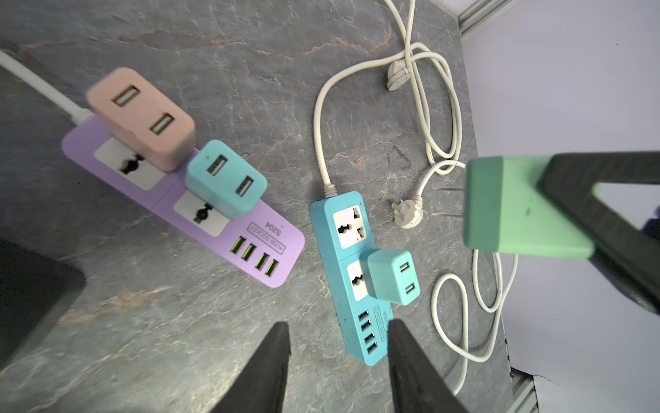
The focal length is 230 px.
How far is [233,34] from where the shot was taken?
223 millimetres

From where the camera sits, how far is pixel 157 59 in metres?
0.187

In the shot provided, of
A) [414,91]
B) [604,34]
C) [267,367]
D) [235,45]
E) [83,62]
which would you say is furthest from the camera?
[604,34]

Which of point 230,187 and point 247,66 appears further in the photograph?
point 247,66

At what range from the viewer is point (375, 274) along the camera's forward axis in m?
0.213

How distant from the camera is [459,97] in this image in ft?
1.472

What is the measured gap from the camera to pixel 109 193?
16.2cm

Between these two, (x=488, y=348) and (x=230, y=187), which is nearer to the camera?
(x=230, y=187)

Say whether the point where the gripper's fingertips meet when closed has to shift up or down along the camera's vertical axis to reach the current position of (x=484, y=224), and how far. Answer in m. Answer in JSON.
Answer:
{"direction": "up", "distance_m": 0.042}

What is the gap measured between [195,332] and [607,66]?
65.2 cm

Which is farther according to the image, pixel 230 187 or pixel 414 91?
pixel 414 91

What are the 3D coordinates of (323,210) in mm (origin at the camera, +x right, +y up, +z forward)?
(-10, -7, 218)

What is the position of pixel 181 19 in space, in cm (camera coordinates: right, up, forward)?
(-13.3, 14.8, 20.0)

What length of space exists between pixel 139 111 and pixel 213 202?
56 mm

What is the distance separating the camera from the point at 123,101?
114mm

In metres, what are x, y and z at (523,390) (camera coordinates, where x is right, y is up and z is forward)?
(0.364, -0.338, 0.446)

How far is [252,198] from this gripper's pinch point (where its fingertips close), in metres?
0.086

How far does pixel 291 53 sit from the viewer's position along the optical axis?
256 mm

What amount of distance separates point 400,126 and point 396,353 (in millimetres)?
312

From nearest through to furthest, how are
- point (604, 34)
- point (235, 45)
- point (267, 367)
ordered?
point (267, 367), point (235, 45), point (604, 34)

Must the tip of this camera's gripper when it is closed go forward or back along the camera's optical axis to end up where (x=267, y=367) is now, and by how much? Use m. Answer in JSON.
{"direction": "back", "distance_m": 0.026}

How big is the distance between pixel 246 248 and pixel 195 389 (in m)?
0.105

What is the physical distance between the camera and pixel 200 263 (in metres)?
0.185

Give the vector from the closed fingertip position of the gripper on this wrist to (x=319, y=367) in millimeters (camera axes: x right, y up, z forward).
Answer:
(-14, -100, 133)

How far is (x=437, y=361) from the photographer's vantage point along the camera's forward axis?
1.052 feet

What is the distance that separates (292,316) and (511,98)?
557mm

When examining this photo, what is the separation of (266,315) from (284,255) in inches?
2.34
